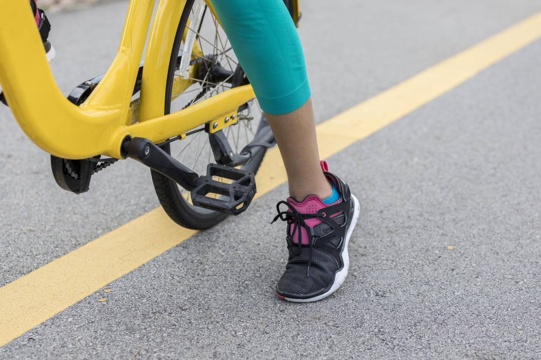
Kindly provide the distance between the bicycle crank arm @ [161, 162] and the white sole @ [344, 257]. Report lengths in m. Digits only. 0.41
The length of the ribbed legging cuff is what? Report lengths in m. Digits only. 0.09
